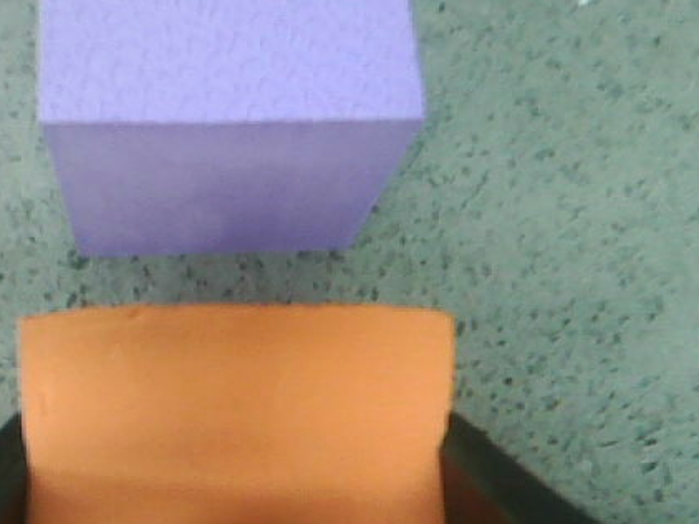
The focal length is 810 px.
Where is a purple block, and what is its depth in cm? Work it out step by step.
Location: (231, 97)
Endpoints: (38, 87), (421, 87)
Apparent size = 421 − 38 = 383 px
Actual size ≈ 6.0 cm
Distance = focal length × actual size ÷ apparent size = 810 × 6.0 ÷ 383 = 12.7 cm
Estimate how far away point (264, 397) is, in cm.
10.8
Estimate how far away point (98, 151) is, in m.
0.131
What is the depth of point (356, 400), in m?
0.110
